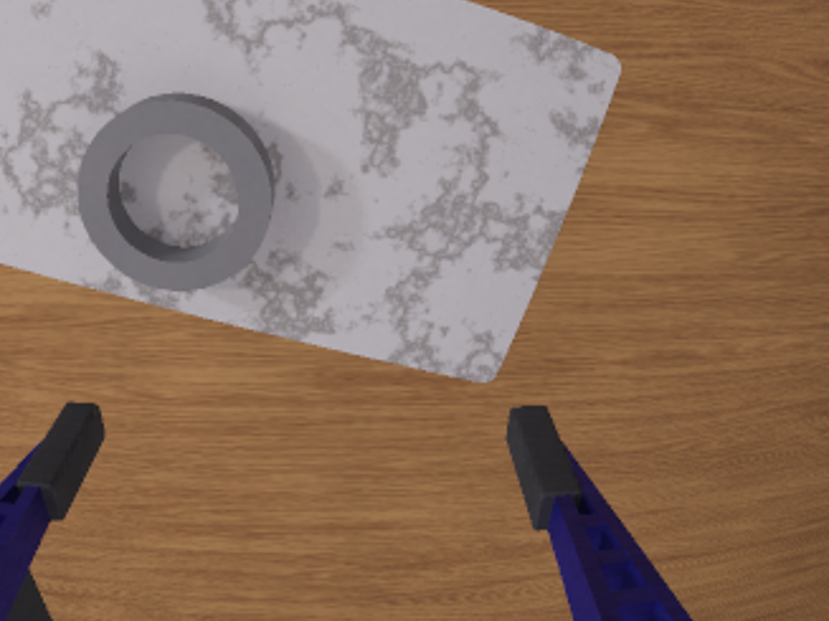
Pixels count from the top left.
**Move the jaws to point at pixel [221, 82]: how far each way? Roughly is fine.**
Left: 6 cm / up: 3 cm.

**If the end effector travels 40 cm straight along where it's pointed, does it stop short of pixel [221, 82]? (yes/no)**
No.

**The roll of tape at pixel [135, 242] - right of the hand or not? (yes/no)**
No.

**Pixel [526, 171], left or right of the fingertips, and how much? Roughly is fine.**
Right: 11 cm.

**Quick one: depth of the roll of tape? Roughly is fine.**
39 cm.

